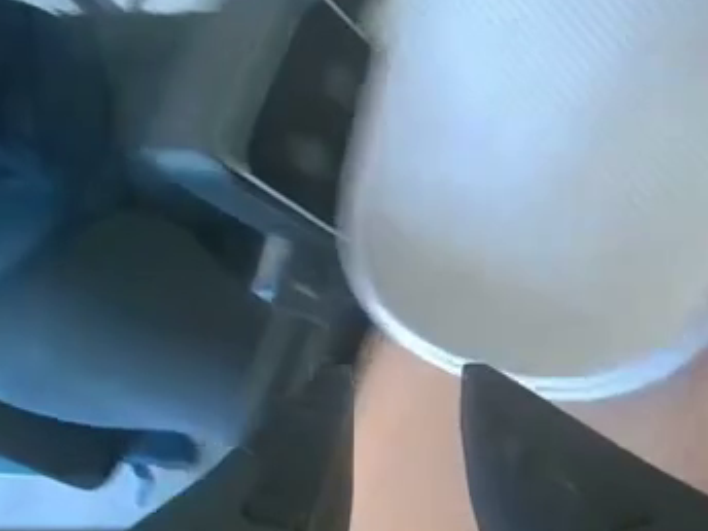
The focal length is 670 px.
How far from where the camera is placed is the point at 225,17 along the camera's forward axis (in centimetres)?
14.0

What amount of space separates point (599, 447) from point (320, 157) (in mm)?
91

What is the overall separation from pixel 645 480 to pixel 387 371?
9.7cm

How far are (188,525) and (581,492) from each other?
38 mm

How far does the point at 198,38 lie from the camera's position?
0.468ft

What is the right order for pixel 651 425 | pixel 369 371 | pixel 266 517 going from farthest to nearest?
1. pixel 369 371
2. pixel 651 425
3. pixel 266 517

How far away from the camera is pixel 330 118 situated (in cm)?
14.4

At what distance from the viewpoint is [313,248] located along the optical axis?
15.5cm

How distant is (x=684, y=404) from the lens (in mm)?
121

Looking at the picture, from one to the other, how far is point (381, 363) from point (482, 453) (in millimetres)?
65

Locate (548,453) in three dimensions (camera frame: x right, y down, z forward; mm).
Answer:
(22, 21, 73)

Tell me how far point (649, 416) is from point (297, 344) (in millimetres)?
84

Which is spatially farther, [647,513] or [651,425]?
[651,425]

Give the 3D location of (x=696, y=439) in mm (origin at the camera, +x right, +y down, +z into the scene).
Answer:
(62, 31, 118)

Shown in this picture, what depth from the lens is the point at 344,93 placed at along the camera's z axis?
146mm

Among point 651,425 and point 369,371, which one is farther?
point 369,371

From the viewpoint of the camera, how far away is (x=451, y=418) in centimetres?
14.6

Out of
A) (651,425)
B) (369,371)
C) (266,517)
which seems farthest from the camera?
(369,371)

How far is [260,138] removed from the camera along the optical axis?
0.13 meters

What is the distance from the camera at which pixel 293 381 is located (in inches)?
6.65

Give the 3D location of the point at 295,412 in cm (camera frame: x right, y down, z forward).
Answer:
(-0.7, 1.8, 8.0)

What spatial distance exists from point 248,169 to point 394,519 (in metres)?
0.08
